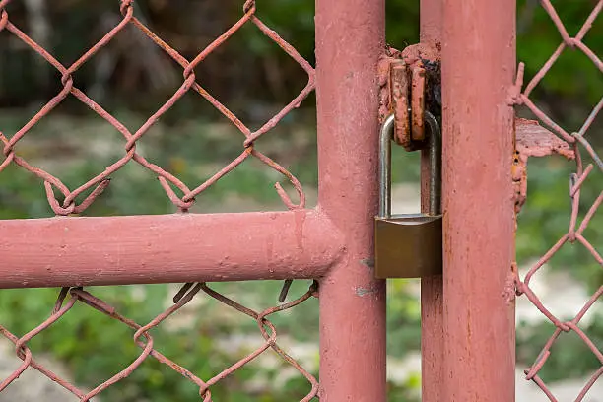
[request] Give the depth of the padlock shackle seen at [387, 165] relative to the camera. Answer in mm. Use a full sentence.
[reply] Measured from the camera, the padlock shackle seen at [387, 165] is 883 millimetres away.
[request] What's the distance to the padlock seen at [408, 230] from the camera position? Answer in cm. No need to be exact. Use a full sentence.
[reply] The estimated depth of the padlock seen at [408, 230] from the camera is 89 centimetres.
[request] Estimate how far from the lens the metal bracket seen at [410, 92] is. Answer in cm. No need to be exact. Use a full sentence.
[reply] The metal bracket seen at [410, 92] lies at roughly 88 centimetres from the camera.
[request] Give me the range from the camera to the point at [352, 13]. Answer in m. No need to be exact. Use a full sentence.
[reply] From the lens, the point at [352, 13] is about 0.87 metres away.
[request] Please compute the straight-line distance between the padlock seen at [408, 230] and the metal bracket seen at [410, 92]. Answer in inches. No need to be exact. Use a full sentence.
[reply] Taking depth into account, the padlock seen at [408, 230] and the metal bracket seen at [410, 92] are 3 inches apart.
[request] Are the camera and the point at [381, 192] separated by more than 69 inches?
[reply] no
